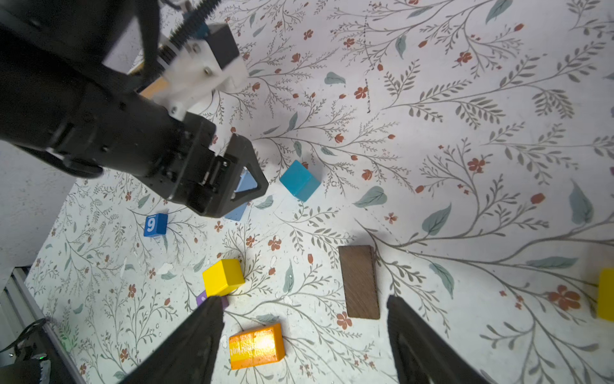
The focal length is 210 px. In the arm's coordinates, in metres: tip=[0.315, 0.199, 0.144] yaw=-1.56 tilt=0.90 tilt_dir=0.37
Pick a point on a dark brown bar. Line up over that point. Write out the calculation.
Dark brown bar: pixel (360, 282)
Where the gripper would land: (356, 289)
Gap right in the picture ≈ 0.005 m
Gap up in the picture ≈ 0.006 m
Picture right, in the arm's axes = (cos(yaw), sin(yaw)) = (cos(-1.56), sin(-1.56)) = (0.011, -1.000)
Picture up, in the arm's axes = (-sin(yaw), cos(yaw)) = (1.000, 0.011)
Move = gap right × picture right + gap up × picture up = 0.005 × (0.011, -1.000) + 0.006 × (1.000, 0.011) = (0.006, -0.005) m
New position = tip + move = (0.315, 0.199) + (0.006, -0.005) = (0.321, 0.194) m
Length of the move = √(0.006² + (-0.005)²) = 0.008 m
Lined up before the move (within 0.02 m)? 0.008 < 0.02, so yes
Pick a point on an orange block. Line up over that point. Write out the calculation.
Orange block: pixel (257, 346)
Where the gripper would land: (356, 289)
Gap right in the picture ≈ -0.103 m
Gap up in the picture ≈ -0.051 m
Picture right, in the arm's axes = (cos(yaw), sin(yaw)) = (cos(-1.56), sin(-1.56)) = (0.011, -1.000)
Picture up, in the arm's axes = (-sin(yaw), cos(yaw)) = (1.000, 0.011)
Move = gap right × picture right + gap up × picture up = -0.103 × (0.011, -1.000) + (-0.051) × (1.000, 0.011) = (-0.052, 0.102) m
New position = tip + move = (0.315, 0.199) + (-0.052, 0.102) = (0.263, 0.301) m
Length of the move = √((-0.052)² + 0.102²) = 0.114 m
Lined up before the move (within 0.02 m)? 0.114 ≥ 0.02, so no
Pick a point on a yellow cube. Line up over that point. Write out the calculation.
Yellow cube: pixel (223, 277)
Where the gripper would land: (356, 289)
Gap right in the picture ≈ -0.140 m
Gap up in the picture ≈ 0.010 m
Picture right, in the arm's axes = (cos(yaw), sin(yaw)) = (cos(-1.56), sin(-1.56)) = (0.011, -1.000)
Picture up, in the arm's axes = (-sin(yaw), cos(yaw)) = (1.000, 0.011)
Move = gap right × picture right + gap up × picture up = -0.140 × (0.011, -1.000) + 0.010 × (1.000, 0.011) = (0.008, 0.140) m
New position = tip + move = (0.315, 0.199) + (0.008, 0.140) = (0.323, 0.339) m
Length of the move = √(0.008² + 0.140²) = 0.140 m
Lined up before the move (within 0.02 m)? 0.140 ≥ 0.02, so no
